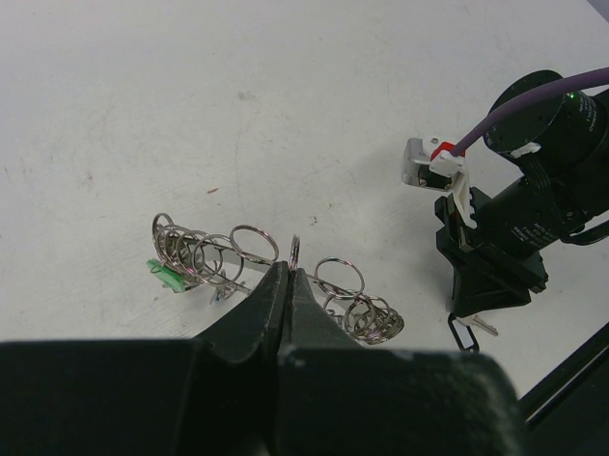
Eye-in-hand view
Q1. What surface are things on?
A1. They are on a plain, pale tabletop.

Q2. Determine whether the spot at (567,93) is located at a distance greater than 10cm from the camera. Answer in JSON.
A2. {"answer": true}

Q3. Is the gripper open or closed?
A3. The gripper looks closed, with its fingers together.

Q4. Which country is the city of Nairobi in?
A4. Kenya

Q5. Report the depth value at the black-headed key @ (484,327). Give it in centimeters. Answer in JSON.
A5. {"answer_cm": 40.1}

Q6. How far does the spot at (89,210) lie from the point of view of this shot, in centimeters? Answer in JSON.
A6. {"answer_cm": 37.4}

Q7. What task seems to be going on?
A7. Handling keys and metal rings

Q8. Give the depth of the spot at (309,143) relative to the camera. Give it in centimeters. Answer in JSON.
A8. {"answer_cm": 44.4}

